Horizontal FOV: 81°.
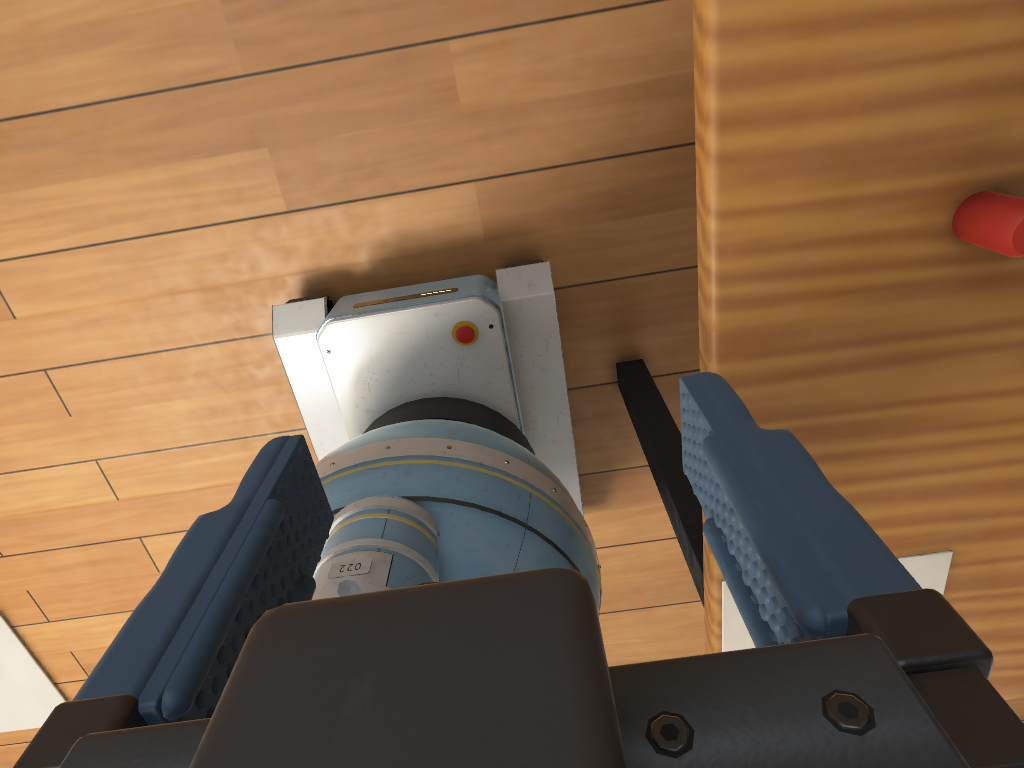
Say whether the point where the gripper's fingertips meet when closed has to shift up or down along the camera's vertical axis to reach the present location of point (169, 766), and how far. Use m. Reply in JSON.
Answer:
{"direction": "down", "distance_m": 0.025}

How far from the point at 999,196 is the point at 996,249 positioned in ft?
0.13

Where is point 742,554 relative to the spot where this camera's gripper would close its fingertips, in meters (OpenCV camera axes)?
(0.049, 0.016, -0.040)

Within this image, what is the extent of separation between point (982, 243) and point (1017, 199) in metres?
0.03

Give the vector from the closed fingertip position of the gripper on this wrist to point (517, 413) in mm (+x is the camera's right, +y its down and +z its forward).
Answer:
(14, 40, 1010)

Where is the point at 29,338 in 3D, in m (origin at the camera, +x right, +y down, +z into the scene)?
(-1.030, -0.097, 1.287)

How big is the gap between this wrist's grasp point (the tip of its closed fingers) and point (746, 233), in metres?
0.35

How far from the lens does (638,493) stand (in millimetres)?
1504

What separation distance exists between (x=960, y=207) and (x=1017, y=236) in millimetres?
51

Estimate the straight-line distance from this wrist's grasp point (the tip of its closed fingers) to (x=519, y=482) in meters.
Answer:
0.68

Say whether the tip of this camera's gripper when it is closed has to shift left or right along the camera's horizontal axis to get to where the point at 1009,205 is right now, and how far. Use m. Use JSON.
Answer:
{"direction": "right", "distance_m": 0.330}

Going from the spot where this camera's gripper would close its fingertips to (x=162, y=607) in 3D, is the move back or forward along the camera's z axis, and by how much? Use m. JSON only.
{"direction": "back", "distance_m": 0.054}

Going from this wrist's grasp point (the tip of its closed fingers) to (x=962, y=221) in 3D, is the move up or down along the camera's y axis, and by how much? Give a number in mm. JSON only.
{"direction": "up", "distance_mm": 132}

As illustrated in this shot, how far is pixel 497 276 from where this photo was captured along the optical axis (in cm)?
113.6

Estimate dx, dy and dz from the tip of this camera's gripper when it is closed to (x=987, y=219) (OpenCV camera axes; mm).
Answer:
(323, -128, 248)

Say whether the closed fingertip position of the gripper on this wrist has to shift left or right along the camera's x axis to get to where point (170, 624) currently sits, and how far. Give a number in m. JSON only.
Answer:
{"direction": "left", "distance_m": 0.052}

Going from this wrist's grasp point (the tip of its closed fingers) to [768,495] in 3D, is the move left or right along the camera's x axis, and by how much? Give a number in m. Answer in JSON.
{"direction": "right", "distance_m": 0.048}

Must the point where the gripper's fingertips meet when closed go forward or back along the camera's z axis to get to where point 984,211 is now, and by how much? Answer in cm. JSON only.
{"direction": "forward", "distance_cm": 25.2}

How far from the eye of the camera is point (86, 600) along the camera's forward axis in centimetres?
163.0

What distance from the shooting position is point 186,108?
3.584 feet
